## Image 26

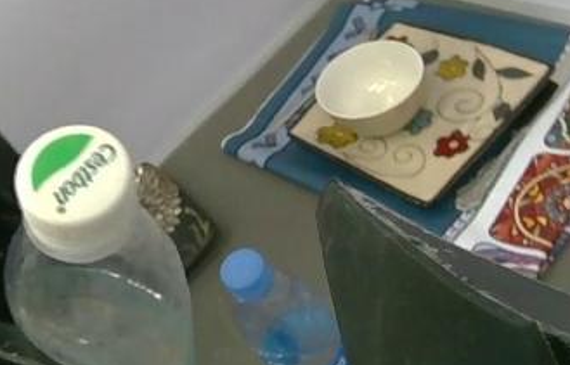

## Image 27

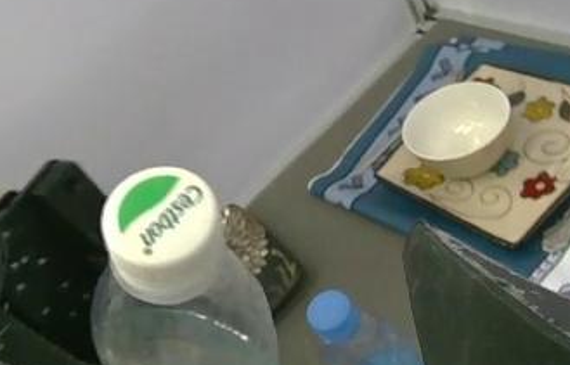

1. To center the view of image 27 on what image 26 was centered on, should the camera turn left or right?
right
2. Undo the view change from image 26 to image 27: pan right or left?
right
